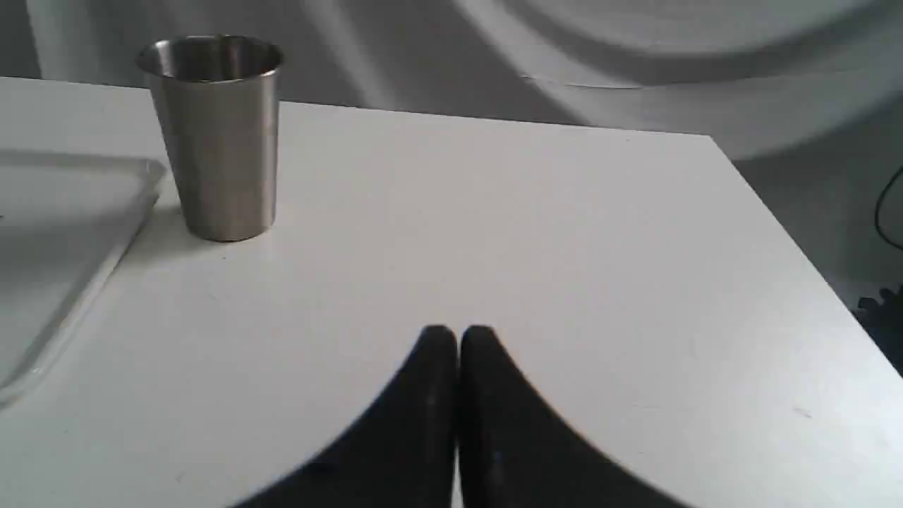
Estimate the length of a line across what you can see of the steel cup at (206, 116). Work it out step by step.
Actual size ≈ 14.0 cm
Edge pixels: (201, 238), (210, 35)
Size in the image = sqrt((210 - 201)^2 + (238 - 35)^2) = 203 px
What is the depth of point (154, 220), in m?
0.45
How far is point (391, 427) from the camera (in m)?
0.08
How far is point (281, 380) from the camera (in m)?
0.34
